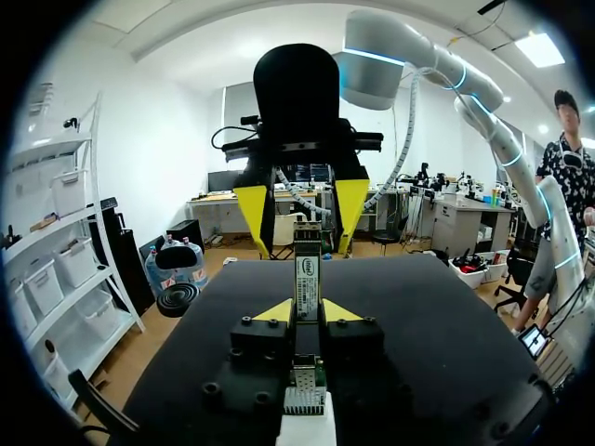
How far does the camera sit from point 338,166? ~147 millimeters
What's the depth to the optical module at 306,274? ~104 millimeters
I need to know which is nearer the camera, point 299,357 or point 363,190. point 299,357
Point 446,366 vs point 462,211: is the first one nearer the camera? yes
